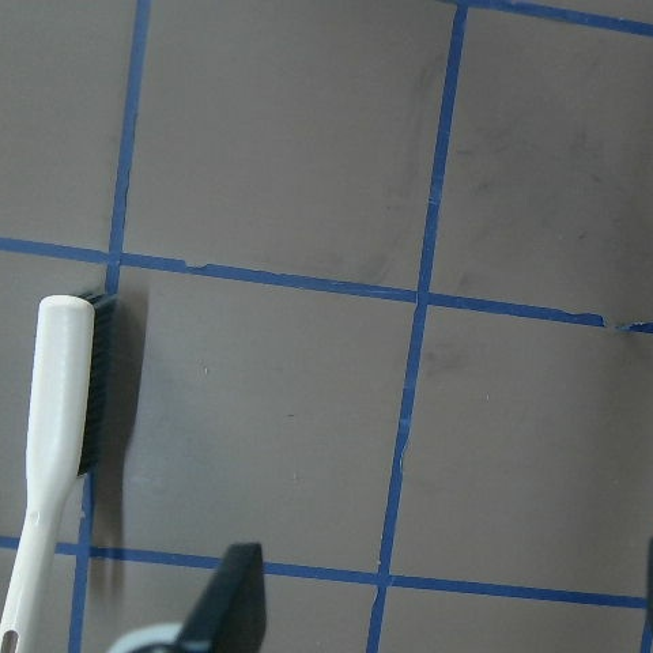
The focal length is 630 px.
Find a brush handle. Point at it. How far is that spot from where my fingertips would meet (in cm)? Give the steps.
Where the fingertips would meet: pixel (453, 558), depth: about 16.0 cm
Brush handle: pixel (65, 319), depth: about 43.9 cm
Forward = object depth - fingertip depth = 43.9 - 16.0 = 27.9 cm
Right of the fingertips: about -25.2 cm
Down from the fingertips: about -6.2 cm
Distance = sqrt(forward^2 + right^2 + down^2) = sqrt(27.9^2 + (-25.2)^2 + (-6.2)^2) = 38.1 cm
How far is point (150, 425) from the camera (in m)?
0.51
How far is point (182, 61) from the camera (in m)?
0.48
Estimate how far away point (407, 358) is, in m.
0.52
